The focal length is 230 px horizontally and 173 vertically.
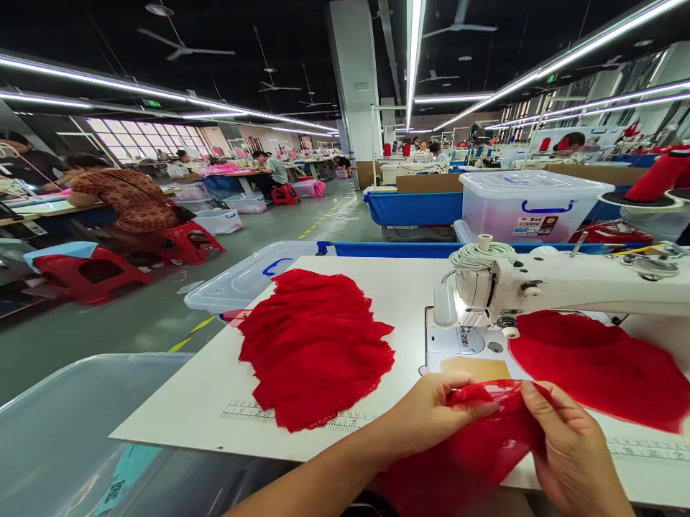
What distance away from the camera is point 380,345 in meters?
0.356

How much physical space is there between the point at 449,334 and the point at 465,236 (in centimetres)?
86.5

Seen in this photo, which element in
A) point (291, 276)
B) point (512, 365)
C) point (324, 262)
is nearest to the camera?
point (512, 365)

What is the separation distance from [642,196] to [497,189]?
46.4cm

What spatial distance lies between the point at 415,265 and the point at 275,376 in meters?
0.435

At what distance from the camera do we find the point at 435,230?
2288 mm

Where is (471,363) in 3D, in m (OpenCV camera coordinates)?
(0.197, 0.218, 0.327)

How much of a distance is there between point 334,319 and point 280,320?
8.7cm

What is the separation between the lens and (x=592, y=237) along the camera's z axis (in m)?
1.482

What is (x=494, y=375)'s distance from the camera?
301mm

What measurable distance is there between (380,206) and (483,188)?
97.0 cm

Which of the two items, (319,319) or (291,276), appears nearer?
(319,319)

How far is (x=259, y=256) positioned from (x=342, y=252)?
1.434 feet

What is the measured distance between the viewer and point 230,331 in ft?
1.529

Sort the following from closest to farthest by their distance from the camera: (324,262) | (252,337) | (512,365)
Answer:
(512,365)
(252,337)
(324,262)

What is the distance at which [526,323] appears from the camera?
357mm

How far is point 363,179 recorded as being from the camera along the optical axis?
21.790ft

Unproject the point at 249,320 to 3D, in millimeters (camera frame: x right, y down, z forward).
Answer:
(-157, 141, 435)

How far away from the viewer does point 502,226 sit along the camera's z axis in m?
0.779

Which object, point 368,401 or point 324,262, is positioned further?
point 324,262

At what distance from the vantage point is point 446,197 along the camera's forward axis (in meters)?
1.801

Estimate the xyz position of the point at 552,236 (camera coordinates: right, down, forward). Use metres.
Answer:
(0.848, -0.121, 0.787)
